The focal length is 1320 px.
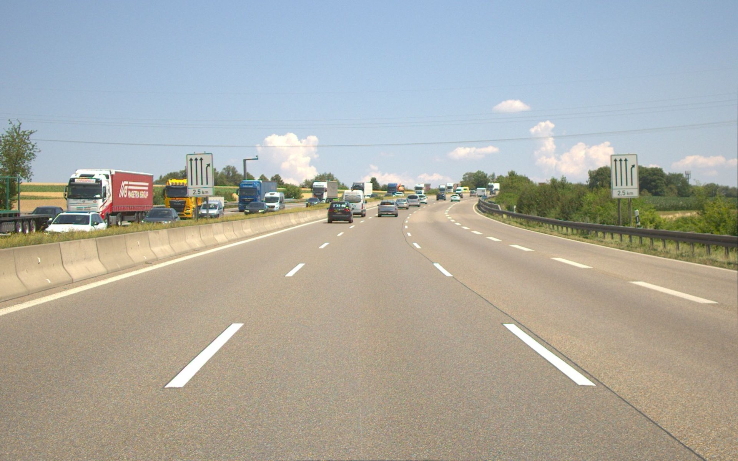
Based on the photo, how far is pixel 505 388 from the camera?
37.2 feet

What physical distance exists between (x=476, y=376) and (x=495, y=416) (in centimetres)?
234

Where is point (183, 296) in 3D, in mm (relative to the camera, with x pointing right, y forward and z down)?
(-3106, 22350, 1190)

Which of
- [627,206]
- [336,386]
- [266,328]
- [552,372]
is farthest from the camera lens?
[627,206]

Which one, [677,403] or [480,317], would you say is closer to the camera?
[677,403]

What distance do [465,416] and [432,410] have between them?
326 mm

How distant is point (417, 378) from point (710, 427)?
10.5 ft

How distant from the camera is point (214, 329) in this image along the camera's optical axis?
54.6ft

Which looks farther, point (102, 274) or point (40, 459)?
point (102, 274)

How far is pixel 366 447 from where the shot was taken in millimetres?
8559

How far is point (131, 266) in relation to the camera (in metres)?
31.0

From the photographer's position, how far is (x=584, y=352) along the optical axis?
14244mm

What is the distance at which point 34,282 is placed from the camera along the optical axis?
891 inches

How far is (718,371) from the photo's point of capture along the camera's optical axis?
1268 centimetres

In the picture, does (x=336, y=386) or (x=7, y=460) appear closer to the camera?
(x=7, y=460)

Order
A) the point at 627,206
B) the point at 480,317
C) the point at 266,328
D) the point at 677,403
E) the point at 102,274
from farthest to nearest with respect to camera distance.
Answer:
the point at 627,206 → the point at 102,274 → the point at 480,317 → the point at 266,328 → the point at 677,403

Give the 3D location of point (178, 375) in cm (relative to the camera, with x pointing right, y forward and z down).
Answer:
(-171, 1199, 136)

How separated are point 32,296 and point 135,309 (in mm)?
3616

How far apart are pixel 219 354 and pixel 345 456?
5802 mm

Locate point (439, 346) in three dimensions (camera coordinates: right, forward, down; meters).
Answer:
(0.81, 14.71, 1.34)

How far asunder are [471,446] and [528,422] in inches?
41.6

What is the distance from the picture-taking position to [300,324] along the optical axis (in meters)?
17.4

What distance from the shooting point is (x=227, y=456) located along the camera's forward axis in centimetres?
813
